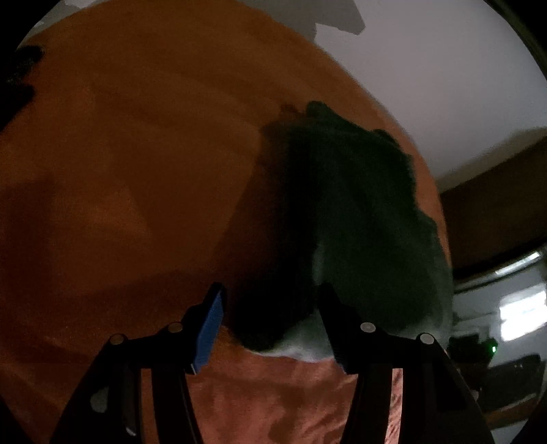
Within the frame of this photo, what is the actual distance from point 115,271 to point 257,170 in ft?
0.511

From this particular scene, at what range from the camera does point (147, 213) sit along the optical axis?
0.135 m

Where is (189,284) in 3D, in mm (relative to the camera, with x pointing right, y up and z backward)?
(-59, -38, -138)

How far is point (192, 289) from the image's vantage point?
0.138 meters

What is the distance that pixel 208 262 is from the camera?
0.497 ft

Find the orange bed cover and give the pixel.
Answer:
(137, 154)

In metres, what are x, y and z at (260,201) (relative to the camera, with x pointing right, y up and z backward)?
(-0.011, 0.027, -0.194)

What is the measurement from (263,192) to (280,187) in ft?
0.071

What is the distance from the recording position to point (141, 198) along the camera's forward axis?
13.5 cm

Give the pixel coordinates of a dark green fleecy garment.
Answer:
(359, 212)

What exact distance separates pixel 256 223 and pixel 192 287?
0.078 metres

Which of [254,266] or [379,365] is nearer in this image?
[379,365]

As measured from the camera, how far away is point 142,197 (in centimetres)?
13.5

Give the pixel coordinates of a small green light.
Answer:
(493, 348)

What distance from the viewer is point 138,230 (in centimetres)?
12.8

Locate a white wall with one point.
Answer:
(444, 68)

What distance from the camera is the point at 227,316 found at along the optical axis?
0.146 m

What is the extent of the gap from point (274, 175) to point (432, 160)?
4.043 ft

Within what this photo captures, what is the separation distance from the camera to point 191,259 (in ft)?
0.474

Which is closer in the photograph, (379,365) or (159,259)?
(379,365)
